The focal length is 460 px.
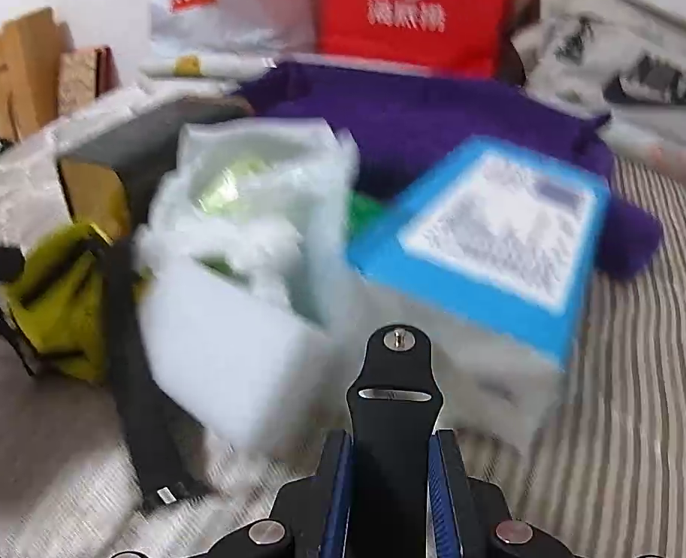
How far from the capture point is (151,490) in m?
0.149

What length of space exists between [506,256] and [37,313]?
0.236 m

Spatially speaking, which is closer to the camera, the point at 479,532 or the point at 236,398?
the point at 479,532

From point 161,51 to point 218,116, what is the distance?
0.428m

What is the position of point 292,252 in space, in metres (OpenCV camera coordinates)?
(-0.020, -0.010, 0.180)

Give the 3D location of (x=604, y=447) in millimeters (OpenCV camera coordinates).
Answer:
(112, 71, 166)

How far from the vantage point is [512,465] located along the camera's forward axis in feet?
0.536

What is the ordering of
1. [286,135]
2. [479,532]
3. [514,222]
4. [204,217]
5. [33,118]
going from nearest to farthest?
[479,532] < [514,222] < [204,217] < [286,135] < [33,118]

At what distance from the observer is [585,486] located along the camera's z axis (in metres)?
0.154

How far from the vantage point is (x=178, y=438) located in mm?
174

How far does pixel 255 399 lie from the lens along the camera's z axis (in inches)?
5.85

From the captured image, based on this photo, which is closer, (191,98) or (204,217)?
(204,217)

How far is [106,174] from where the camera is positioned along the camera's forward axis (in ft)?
0.769

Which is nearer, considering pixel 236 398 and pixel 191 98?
pixel 236 398

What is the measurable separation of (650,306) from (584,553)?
16.9 cm

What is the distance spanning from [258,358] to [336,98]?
387 millimetres

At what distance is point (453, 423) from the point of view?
17.8 centimetres

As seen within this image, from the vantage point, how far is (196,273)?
177 mm

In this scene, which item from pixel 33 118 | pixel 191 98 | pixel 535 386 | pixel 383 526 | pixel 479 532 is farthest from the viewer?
pixel 33 118

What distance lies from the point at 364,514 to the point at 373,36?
0.563 metres

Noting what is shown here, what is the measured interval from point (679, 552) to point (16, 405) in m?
0.307

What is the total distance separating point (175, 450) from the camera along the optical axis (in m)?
0.153

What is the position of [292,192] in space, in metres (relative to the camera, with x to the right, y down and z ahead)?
(-0.021, -0.036, 0.189)
